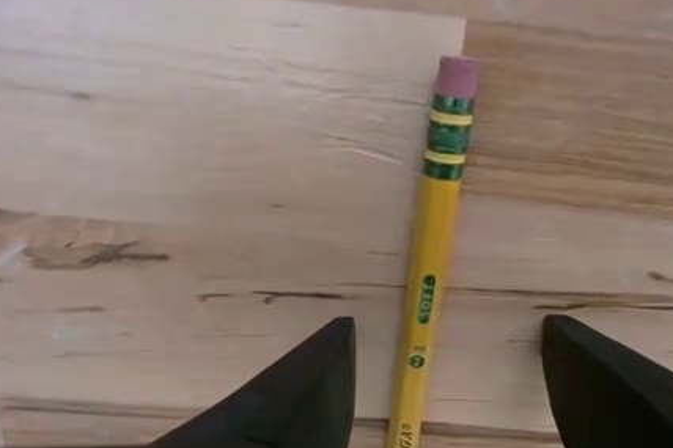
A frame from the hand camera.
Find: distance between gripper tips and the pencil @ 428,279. about 24 millimeters
